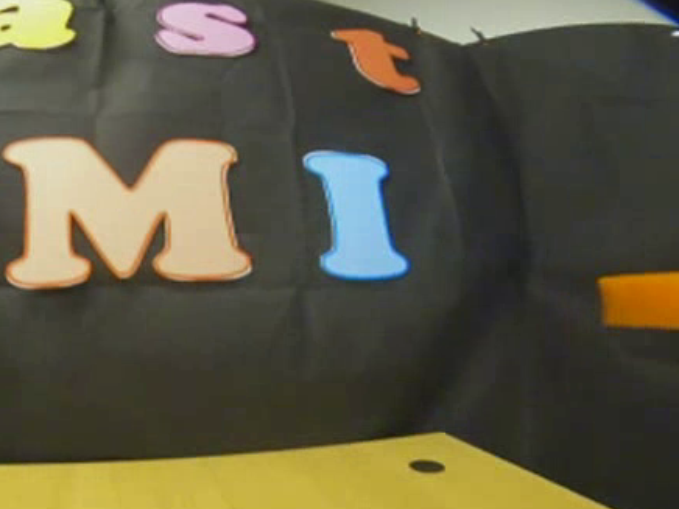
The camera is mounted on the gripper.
Along the viewing direction, how far away is the surface at (212, 210), in meters? Just the number.
0.747
distance from camera to the surface at (419, 290), in meters? Just the number.
0.910
Farther one, the surface at (254, 344) or the surface at (469, 352)?
surface at (469, 352)
Can you tell how far the surface at (251, 45) is from the camera, in meters? Just the number.
0.888
How much distance lies between the surface at (251, 45) and the surface at (254, 344), point to point, in meters? Just the number.
0.647
Can you estimate how far the surface at (419, 290) is from the surface at (352, 231), in meters? Just the number.
0.179
how far away is the surface at (352, 231) from the camera in this shot
Give it in meters. Just the number.
0.851
So how far away from us is the surface at (100, 14) in this picture, in meters? Just the number.
0.770
